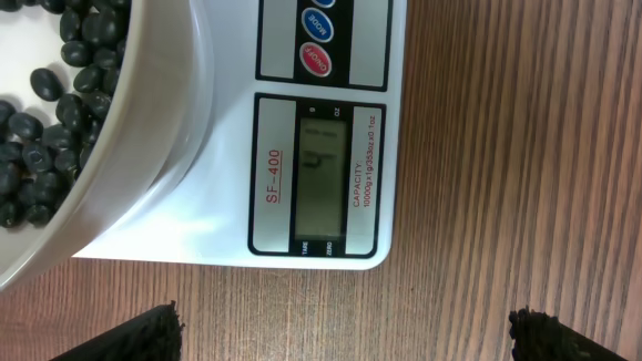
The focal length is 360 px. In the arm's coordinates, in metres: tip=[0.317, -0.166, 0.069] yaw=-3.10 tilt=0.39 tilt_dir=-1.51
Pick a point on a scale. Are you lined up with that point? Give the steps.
Scale: at (279, 203)
Going straight down, the gripper lands at: (355, 266)
Offset right in the image ~ -0.032 m
Offset up in the image ~ 0.027 m
Image right, in the arm's axes = (cos(yaw), sin(yaw)) = (cos(-3.10), sin(-3.10)) = (-0.999, -0.042)
Image up, in the arm's axes = (-sin(yaw), cos(yaw)) = (0.042, -0.999)
Move = offset right * image right + offset up * image up = -0.032 * (-0.999, -0.042) + 0.027 * (0.042, -0.999) = (0.033, -0.026) m
New position = tip + move = (0.317, -0.166) + (0.033, -0.026) = (0.350, -0.192) m
Distance to move = sqrt(0.033**2 + (-0.026)**2) = 0.042 m
Lined up (within 0.02 m)? 0.042 >= 0.02, so no
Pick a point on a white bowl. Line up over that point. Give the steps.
White bowl: at (151, 105)
Going straight down, the gripper lands at: (355, 266)
Offset right in the image ~ -0.045 m
Offset up in the image ~ 0.055 m
Image right, in the arm's axes = (cos(yaw), sin(yaw)) = (cos(-3.10), sin(-3.10)) = (-0.999, -0.042)
Image up, in the arm's axes = (-sin(yaw), cos(yaw)) = (0.042, -0.999)
Move = offset right * image right + offset up * image up = -0.045 * (-0.999, -0.042) + 0.055 * (0.042, -0.999) = (0.047, -0.053) m
New position = tip + move = (0.317, -0.166) + (0.047, -0.053) = (0.364, -0.219) m
Distance to move = sqrt(0.047**2 + (-0.053)**2) = 0.071 m
Lined up before moving (within 0.02 m)? 0.071 >= 0.02, so no
